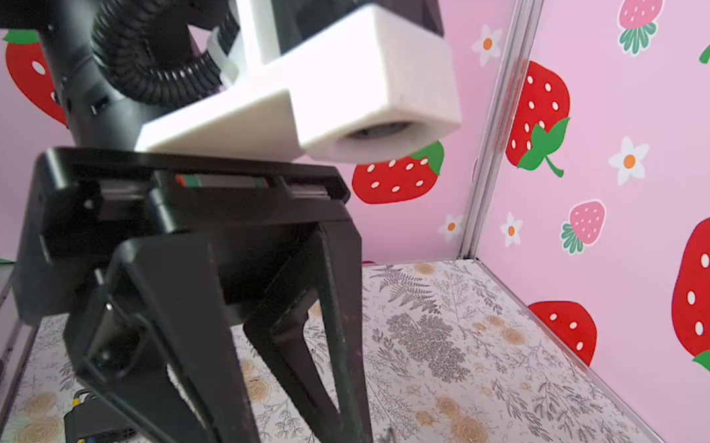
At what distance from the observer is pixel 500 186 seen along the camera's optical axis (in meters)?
0.865

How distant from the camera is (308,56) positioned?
100 millimetres

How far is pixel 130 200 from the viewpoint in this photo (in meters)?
0.130

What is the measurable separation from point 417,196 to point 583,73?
349mm

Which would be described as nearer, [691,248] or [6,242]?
[691,248]

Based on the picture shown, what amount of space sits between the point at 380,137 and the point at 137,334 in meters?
0.094

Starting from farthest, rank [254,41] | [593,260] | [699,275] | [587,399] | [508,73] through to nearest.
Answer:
1. [508,73]
2. [593,260]
3. [587,399]
4. [699,275]
5. [254,41]

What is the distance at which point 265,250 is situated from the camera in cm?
15.7

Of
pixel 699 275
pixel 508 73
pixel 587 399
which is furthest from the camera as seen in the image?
pixel 508 73

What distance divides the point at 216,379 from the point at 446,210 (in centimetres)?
82.3

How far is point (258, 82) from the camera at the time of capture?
11.0cm

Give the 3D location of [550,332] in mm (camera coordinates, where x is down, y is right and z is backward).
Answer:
(177, 334, -712)

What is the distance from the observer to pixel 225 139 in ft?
0.449

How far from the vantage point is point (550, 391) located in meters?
0.581

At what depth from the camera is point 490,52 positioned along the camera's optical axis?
2.614ft

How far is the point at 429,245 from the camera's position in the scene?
93.0 centimetres

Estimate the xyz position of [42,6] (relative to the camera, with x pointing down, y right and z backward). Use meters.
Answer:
(-0.076, -0.118, -0.191)

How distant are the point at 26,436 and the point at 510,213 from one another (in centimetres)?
75.9

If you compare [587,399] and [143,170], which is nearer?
[143,170]

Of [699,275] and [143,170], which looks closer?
[143,170]

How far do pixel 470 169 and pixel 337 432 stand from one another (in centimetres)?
78.8

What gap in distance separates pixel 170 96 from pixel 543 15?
30.75 inches

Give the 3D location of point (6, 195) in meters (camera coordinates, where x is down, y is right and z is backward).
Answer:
(-0.029, -0.472, -0.672)
